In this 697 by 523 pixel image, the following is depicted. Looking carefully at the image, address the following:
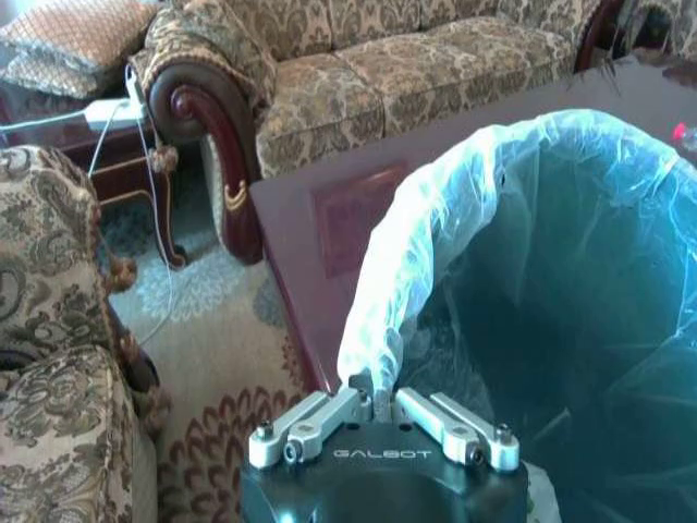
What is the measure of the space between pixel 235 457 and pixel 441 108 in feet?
4.187

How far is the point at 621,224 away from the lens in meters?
0.241

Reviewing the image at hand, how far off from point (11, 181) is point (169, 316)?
2.344ft

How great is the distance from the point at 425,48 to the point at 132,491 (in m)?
1.696

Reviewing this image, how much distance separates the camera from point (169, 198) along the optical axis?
4.254 feet

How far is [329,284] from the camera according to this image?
0.703 meters

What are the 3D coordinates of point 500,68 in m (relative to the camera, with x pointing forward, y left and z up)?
(1.594, -0.662, 0.671)

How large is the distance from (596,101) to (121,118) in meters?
1.595

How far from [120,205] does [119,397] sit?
0.803 metres

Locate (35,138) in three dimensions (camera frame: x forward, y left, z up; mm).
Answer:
(1174, 1069, 317)

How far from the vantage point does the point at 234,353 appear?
124.1 centimetres

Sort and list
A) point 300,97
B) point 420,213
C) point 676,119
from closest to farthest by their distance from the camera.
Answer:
point 420,213
point 676,119
point 300,97

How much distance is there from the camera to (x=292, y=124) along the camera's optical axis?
1329mm

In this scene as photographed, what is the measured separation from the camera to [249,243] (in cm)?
137.3

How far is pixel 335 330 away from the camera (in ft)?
2.063

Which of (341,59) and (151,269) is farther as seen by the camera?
(341,59)

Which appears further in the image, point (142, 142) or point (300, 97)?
point (300, 97)

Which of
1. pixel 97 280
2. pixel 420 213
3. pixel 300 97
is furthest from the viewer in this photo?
pixel 300 97

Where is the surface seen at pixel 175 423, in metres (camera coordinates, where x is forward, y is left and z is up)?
(1.101, 0.561, -0.372)

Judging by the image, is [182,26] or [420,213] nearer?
[420,213]

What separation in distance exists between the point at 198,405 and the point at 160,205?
57.2cm

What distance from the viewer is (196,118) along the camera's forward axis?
3.950 ft

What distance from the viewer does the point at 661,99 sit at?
113.6 centimetres
